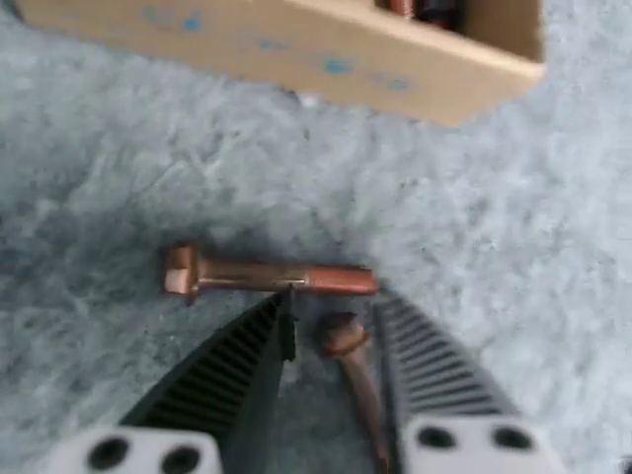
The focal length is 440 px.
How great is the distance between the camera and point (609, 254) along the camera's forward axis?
0.218 meters

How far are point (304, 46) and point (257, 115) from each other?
0.122 ft

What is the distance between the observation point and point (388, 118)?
183 mm

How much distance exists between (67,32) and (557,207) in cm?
20.9

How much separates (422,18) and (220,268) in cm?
12.7

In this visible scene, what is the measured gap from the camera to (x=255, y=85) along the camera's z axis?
0.165 meters

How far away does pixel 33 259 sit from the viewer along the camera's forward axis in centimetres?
13.6

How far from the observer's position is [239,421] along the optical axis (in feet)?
0.279

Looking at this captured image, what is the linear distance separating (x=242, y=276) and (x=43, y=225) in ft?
0.204

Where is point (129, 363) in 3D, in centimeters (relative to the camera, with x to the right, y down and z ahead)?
(-5.9, 4.0, 14.2)

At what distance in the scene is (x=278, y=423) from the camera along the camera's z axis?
156mm

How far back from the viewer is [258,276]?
149 mm

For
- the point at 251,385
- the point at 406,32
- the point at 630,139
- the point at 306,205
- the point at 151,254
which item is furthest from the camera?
the point at 630,139

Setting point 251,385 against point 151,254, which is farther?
point 151,254

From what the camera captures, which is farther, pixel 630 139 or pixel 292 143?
pixel 630 139

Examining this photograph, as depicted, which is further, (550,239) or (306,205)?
(550,239)

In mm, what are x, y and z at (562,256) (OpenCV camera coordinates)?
(114, 8, 207)

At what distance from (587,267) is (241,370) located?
0.601ft

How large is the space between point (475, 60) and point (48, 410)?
0.543 feet

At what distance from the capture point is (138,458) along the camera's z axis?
0.071 meters

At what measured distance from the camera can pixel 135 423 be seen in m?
0.081

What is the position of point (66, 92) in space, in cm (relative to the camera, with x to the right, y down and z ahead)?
(-8.0, -4.7, 14.4)

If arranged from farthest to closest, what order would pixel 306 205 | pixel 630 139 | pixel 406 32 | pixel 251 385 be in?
pixel 630 139 → pixel 306 205 → pixel 406 32 → pixel 251 385
